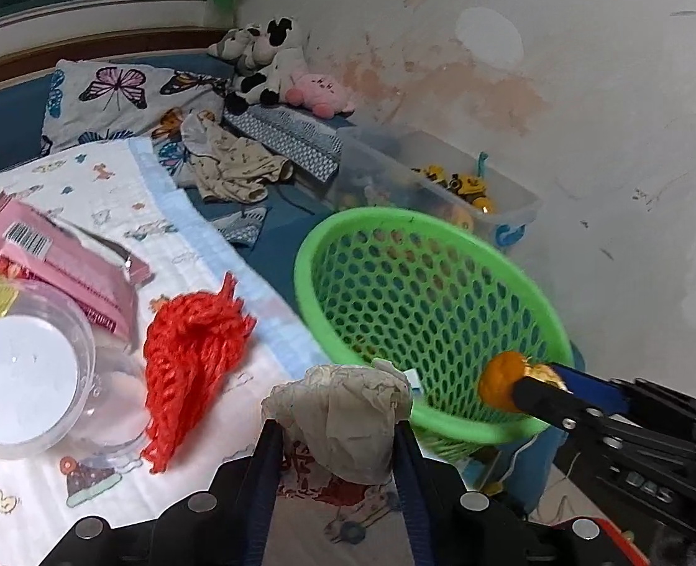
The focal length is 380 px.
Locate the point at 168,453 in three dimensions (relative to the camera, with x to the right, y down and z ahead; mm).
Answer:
(-77, 70, 138)

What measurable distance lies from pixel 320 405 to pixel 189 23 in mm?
2170

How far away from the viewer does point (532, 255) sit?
2.948ft

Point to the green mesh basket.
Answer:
(429, 310)

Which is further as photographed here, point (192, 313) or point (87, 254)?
point (87, 254)

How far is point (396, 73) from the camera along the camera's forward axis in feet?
3.324

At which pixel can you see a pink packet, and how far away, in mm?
(55,259), 175 mm

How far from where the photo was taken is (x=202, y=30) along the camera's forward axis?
1.293 metres

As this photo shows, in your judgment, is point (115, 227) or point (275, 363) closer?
point (275, 363)

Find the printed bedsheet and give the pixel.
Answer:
(35,544)

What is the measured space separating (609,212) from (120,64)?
4.514ft

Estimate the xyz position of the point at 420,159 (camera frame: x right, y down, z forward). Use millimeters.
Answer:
(204, -352, 1034)

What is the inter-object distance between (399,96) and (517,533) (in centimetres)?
115.5

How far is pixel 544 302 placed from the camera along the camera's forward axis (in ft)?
1.204

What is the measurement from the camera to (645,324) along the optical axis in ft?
2.330

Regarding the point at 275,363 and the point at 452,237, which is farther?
the point at 452,237

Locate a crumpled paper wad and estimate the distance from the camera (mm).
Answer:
[344,418], 108 mm

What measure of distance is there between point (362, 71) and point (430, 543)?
126.0 centimetres

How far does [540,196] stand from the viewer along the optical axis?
842mm

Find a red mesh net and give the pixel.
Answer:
[189,354]

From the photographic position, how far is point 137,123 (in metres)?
0.940

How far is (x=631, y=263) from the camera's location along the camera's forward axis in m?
0.713
